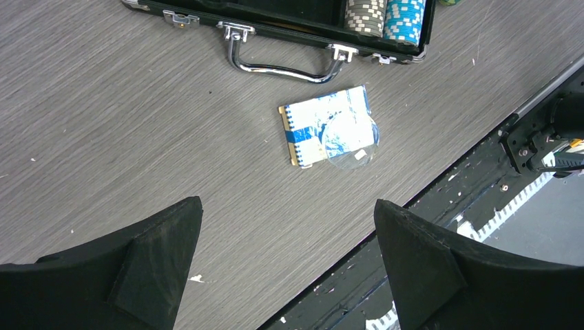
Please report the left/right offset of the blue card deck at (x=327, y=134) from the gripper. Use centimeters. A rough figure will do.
Right: 4 centimeters.

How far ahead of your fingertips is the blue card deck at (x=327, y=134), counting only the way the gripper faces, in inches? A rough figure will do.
~6 inches.

